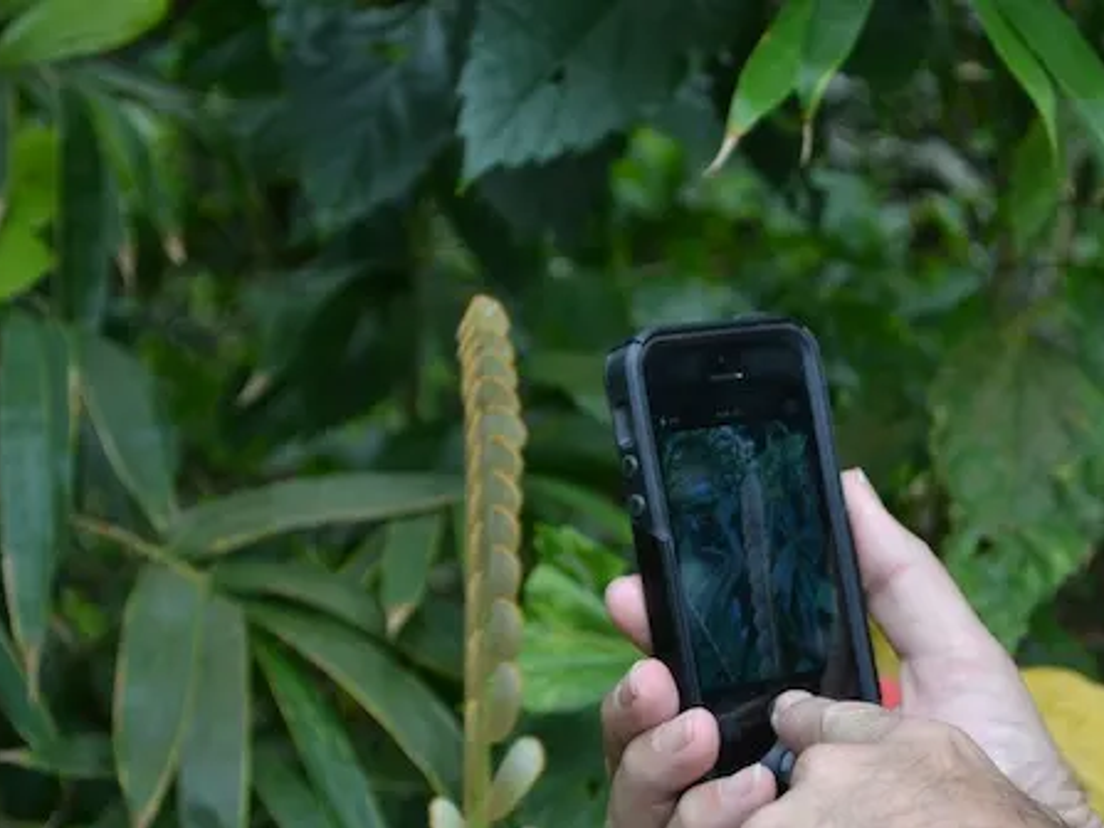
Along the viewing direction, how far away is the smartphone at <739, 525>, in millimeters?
~747 millimeters.
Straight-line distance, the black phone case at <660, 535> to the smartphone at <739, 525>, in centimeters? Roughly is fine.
~3 centimeters.
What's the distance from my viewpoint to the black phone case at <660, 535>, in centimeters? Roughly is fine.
~72 centimeters.
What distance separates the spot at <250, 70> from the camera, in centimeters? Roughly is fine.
~111 centimeters.
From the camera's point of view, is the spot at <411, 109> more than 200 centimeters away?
Nope.
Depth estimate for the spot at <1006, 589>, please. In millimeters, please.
~892 millimeters.
